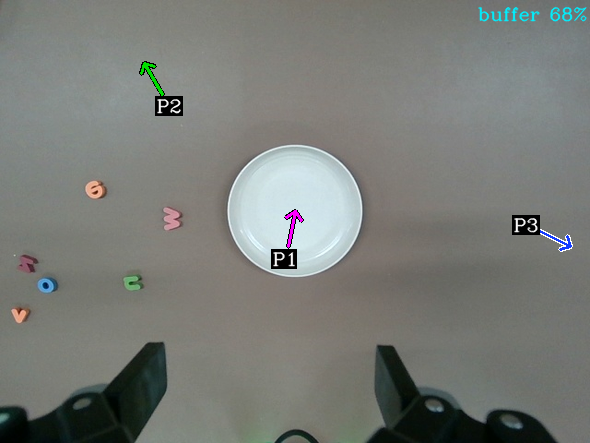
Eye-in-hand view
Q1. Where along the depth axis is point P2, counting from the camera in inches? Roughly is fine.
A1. 20

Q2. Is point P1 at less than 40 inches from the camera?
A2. Yes.

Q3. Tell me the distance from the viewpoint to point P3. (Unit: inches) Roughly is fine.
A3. 22

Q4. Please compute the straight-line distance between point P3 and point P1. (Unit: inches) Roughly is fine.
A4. 17

